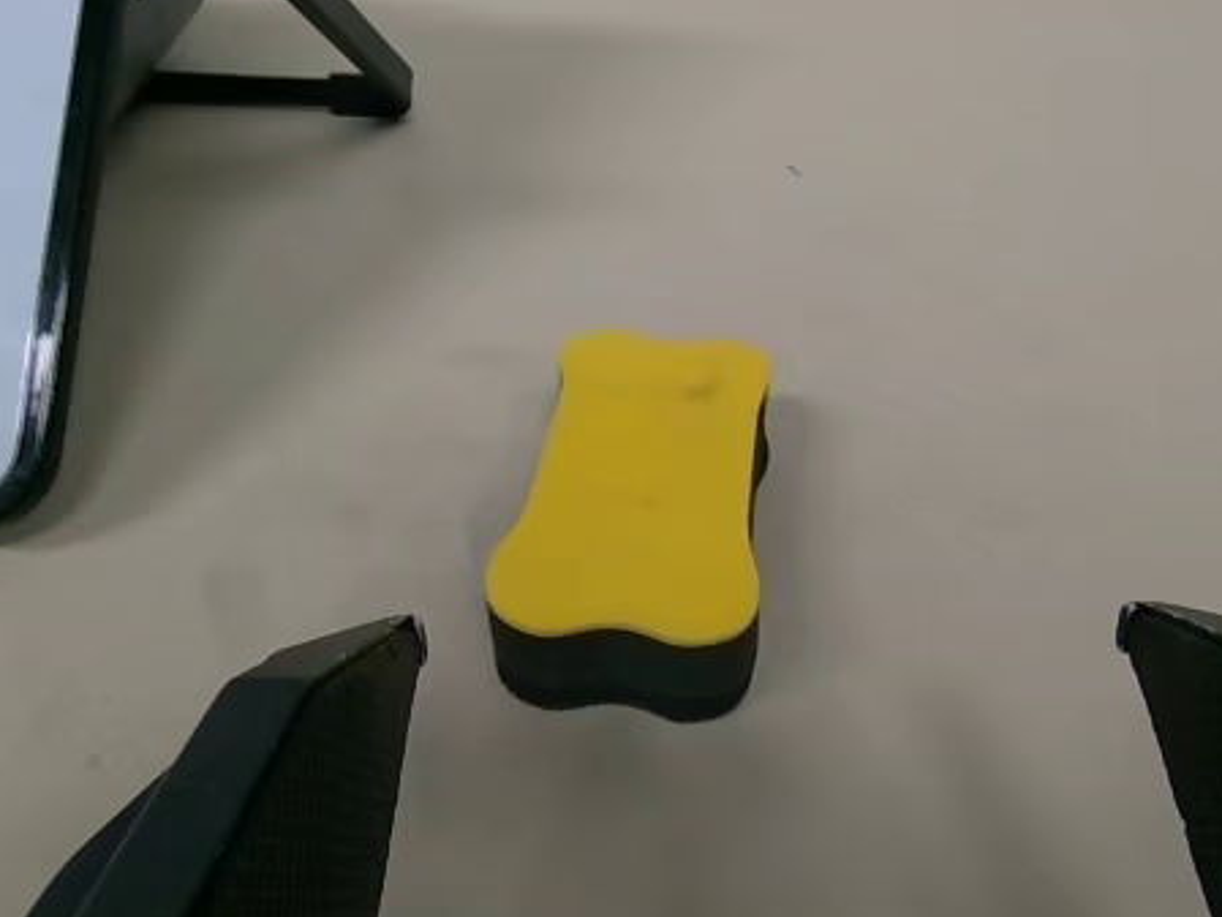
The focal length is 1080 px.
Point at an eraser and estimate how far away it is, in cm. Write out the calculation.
Pixel: (632, 518)
Opposite edges: (520, 517), (751, 535)
Size in pixels = sqrt((751 - 520)^2 + (535 - 517)^2) = 232 px
True size: about 3.2 cm
Distance = focal length * true size / size in pixels = 1080 * 3.2 / 232 = 14.9 cm
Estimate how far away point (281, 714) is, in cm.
7.3
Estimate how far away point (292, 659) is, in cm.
8.3
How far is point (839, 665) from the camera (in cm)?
15.5
